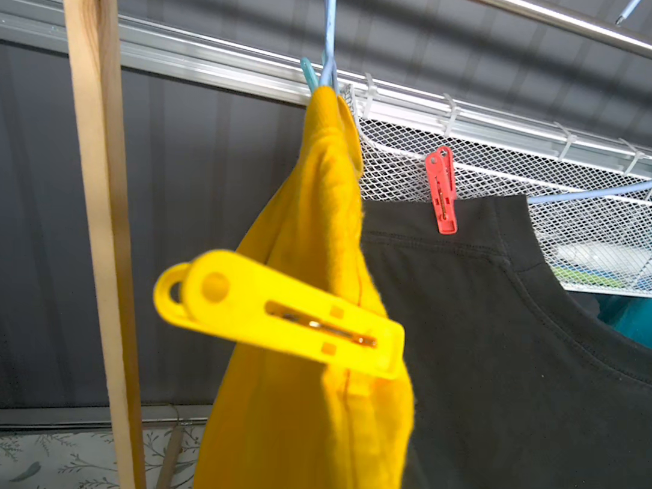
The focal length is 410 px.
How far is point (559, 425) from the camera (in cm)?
29.2
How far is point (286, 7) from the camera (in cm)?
33.5
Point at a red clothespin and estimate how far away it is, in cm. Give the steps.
Pixel: (442, 190)
Opposite edges: (437, 148), (447, 234)
Apparent span = sqrt((447 - 437)^2 + (234 - 148)^2) = 87 px
True span ≈ 5.5 cm
Distance = focal length * true span / apparent span = 410 * 5.5 / 87 = 25.9 cm
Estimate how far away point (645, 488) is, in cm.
28.3
